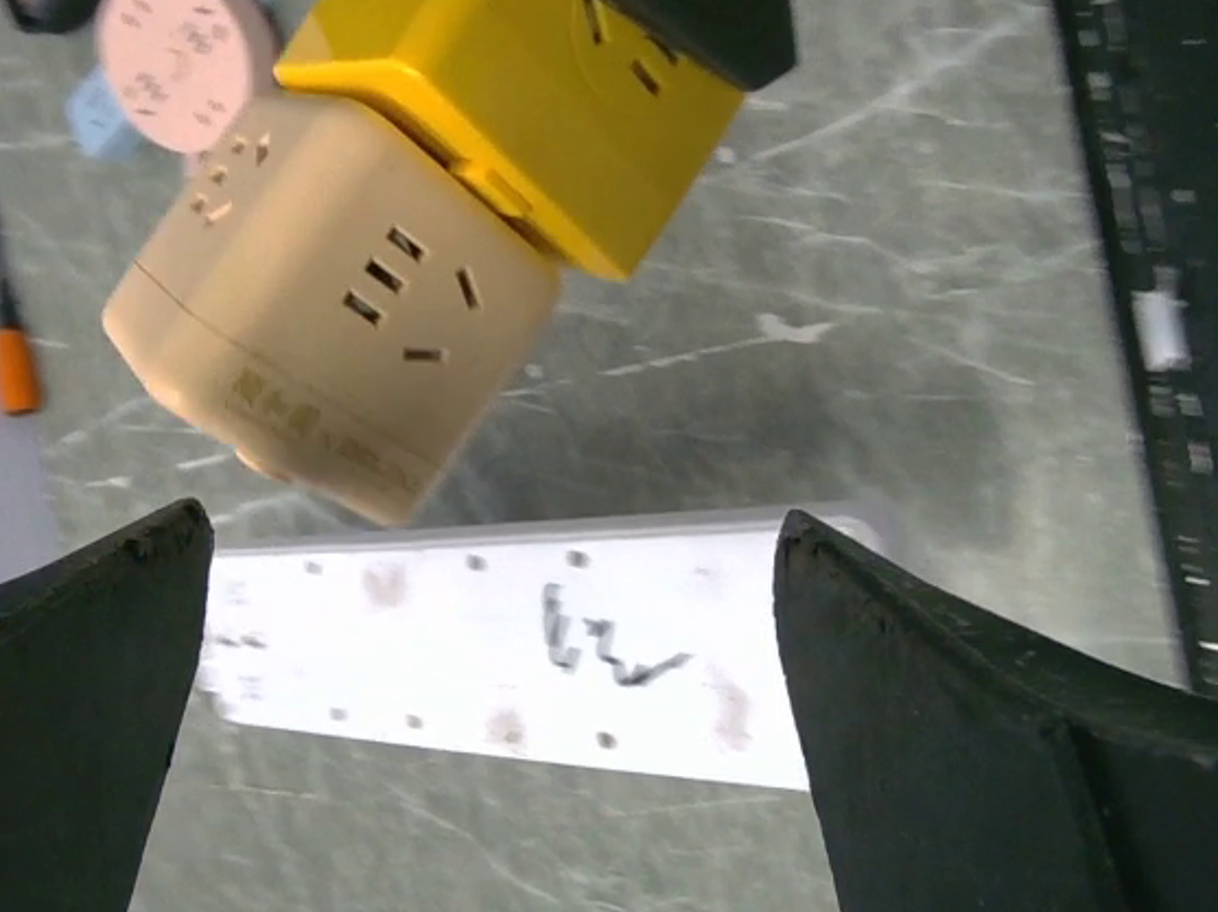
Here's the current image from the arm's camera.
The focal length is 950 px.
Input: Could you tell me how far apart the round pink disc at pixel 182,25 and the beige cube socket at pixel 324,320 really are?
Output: 17.7 inches
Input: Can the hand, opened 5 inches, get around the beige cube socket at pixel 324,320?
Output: yes
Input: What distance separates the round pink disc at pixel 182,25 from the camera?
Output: 20.5 inches
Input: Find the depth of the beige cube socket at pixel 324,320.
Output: 5.9 inches
